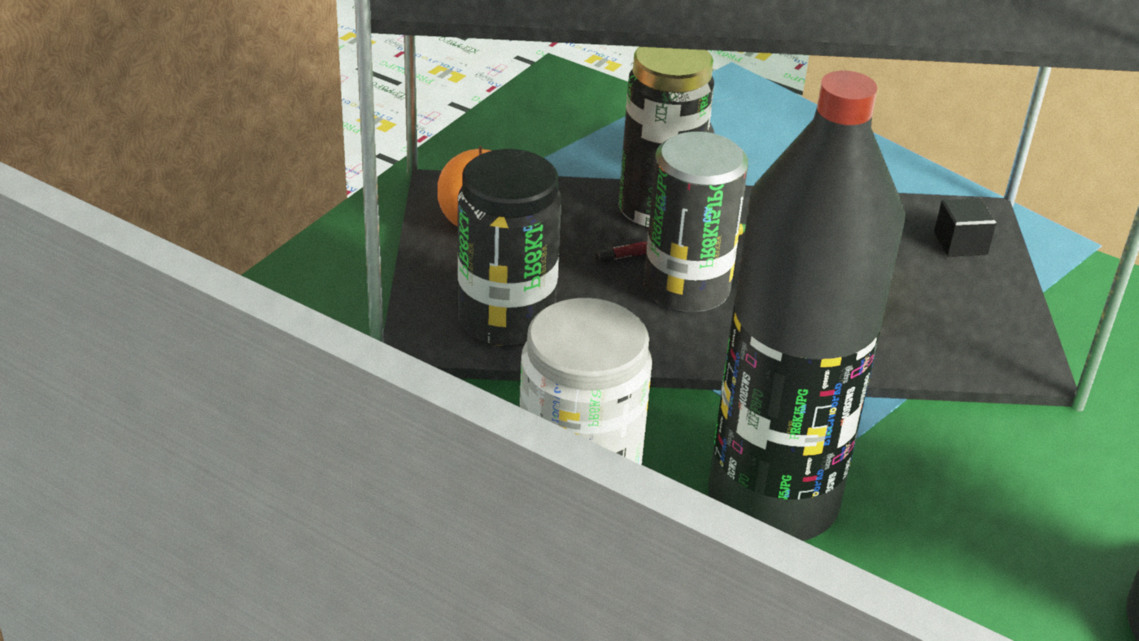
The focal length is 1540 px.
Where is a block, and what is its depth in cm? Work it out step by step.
Position in the image: (965, 227)
Opposite edges: (935, 228), (995, 226)
Span in the image = √((995 - 935)² + (228 - 226)²) = 60 px
True span ≈ 4.7 cm
Depth = focal length × true span / span in the image = 1540 × 4.7 / 60 = 120.6 cm
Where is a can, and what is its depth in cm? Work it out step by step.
Position in the image: (694, 220)
Opposite edges: (680, 311), (705, 132)
Span in the image = √((705 - 680)² + (311 - 132)²) = 181 px
True span ≈ 13.4 cm
Depth = focal length × true span / span in the image = 1540 × 13.4 / 181 = 114.0 cm
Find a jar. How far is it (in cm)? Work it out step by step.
Position in the image: (507, 244)
Opposite edges: (509, 149), (509, 346)
Span in the image = 346 - 149 = 197 px
True span ≈ 14.0 cm
Depth = focal length × true span / span in the image = 1540 × 14.0 / 197 = 109.4 cm
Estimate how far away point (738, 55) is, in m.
3.029
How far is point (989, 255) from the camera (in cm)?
122.3
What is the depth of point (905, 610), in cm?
60.7
